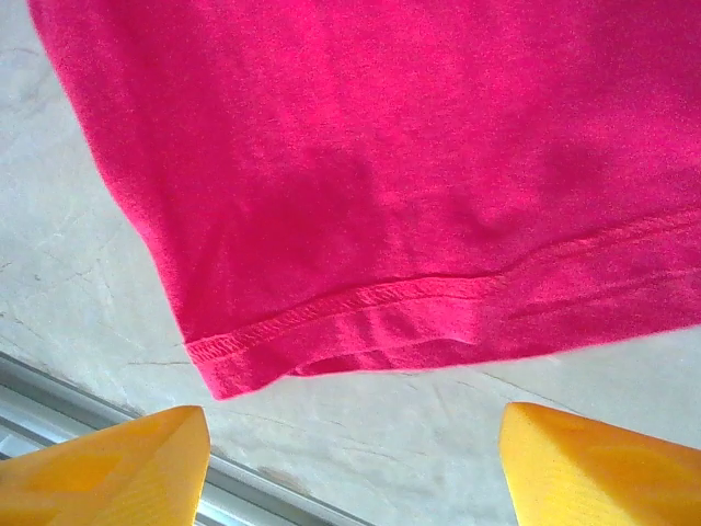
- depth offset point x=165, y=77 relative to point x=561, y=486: 7.5 cm
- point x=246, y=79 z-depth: 13.9 cm
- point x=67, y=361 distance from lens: 21.0 cm
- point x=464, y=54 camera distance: 12.0 cm
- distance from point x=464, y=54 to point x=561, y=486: 10.7 cm
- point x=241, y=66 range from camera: 13.8 cm
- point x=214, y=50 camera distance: 13.7 cm
